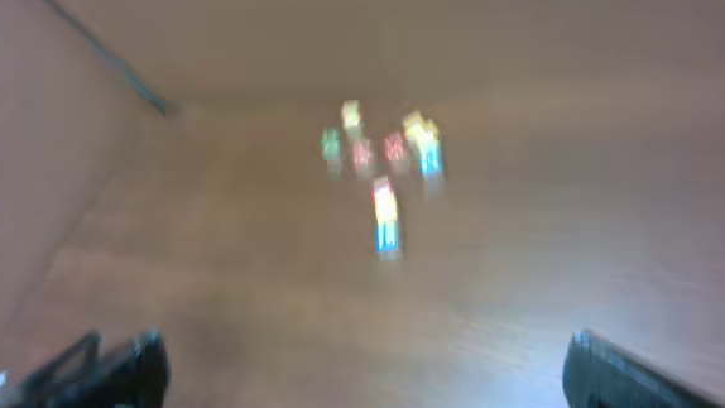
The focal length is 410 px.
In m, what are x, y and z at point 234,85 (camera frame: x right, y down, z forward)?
(-0.277, -0.257, 0.885)

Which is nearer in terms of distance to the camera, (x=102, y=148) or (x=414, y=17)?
(x=414, y=17)

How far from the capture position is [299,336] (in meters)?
0.567

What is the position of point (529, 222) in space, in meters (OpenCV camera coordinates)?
(0.216, 0.024, 0.526)

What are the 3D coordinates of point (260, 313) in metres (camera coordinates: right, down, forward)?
(-0.152, 0.164, 0.612)

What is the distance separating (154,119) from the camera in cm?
104.9

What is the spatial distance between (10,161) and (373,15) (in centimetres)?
76.0

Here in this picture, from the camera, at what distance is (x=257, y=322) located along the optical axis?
0.606 m

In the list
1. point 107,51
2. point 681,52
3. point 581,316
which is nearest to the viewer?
point 581,316

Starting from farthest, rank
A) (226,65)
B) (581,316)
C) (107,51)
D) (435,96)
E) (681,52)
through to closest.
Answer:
(107,51)
(226,65)
(435,96)
(681,52)
(581,316)

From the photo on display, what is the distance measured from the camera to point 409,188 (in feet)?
2.056

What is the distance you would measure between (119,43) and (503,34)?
79.6 centimetres

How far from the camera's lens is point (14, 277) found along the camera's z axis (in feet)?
2.706

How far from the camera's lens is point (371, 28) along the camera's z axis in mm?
630

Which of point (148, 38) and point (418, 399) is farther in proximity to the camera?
point (148, 38)

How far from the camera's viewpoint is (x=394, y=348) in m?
0.508

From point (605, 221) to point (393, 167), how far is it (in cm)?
30.7

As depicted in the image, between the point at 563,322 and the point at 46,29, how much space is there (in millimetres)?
1064

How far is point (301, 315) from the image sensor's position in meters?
0.584

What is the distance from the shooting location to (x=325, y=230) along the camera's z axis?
25.51 inches

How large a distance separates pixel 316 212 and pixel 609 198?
418 mm

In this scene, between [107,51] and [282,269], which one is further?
[107,51]

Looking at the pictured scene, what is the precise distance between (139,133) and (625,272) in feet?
3.517
